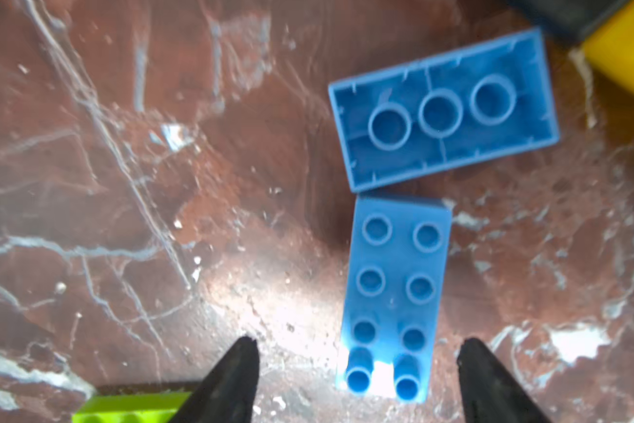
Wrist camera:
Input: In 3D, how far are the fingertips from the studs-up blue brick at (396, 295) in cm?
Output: Estimated at 2.2 centimeters.
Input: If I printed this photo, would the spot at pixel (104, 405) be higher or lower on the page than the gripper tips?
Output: In the photo, the spot at pixel (104, 405) appears lower than the gripper tips.
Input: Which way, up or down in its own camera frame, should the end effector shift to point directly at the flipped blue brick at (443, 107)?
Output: That's a move up.
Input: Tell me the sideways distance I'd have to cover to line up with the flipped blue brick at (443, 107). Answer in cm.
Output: My estimate is 2.7 centimeters right.
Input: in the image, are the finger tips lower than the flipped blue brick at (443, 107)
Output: Yes.
